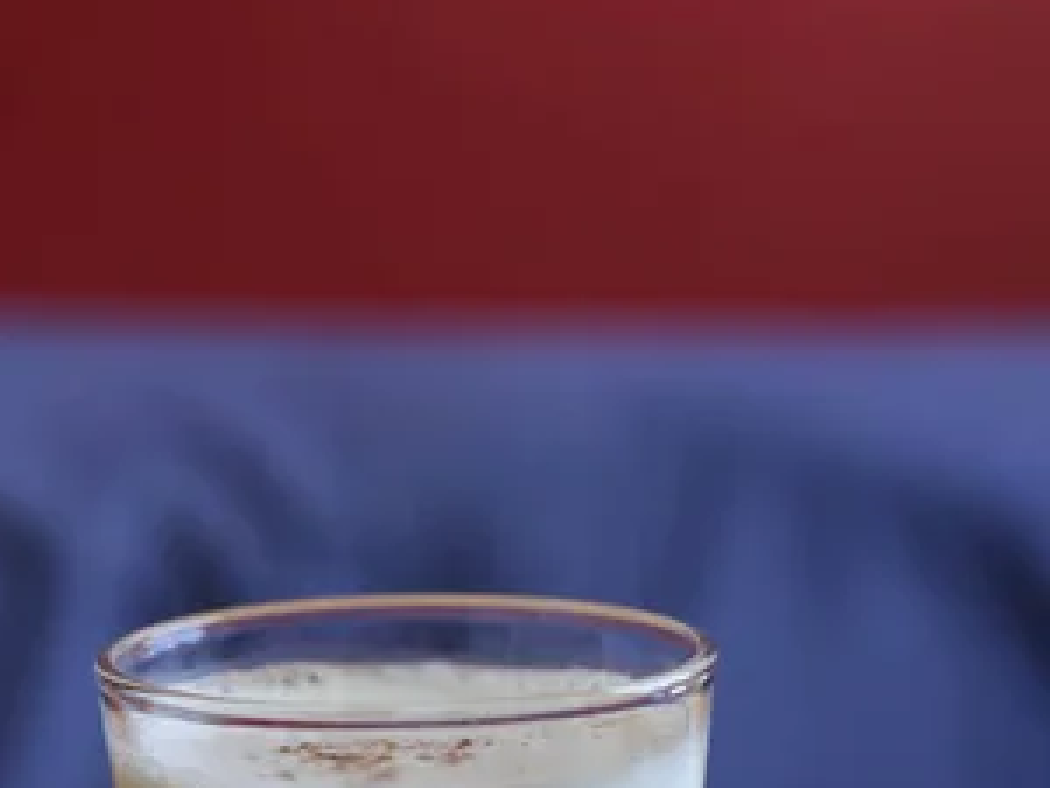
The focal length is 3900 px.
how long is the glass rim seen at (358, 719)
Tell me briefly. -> Probably 76mm.
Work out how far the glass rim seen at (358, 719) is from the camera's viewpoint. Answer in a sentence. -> The glass rim seen at (358, 719) sits about 463mm away.
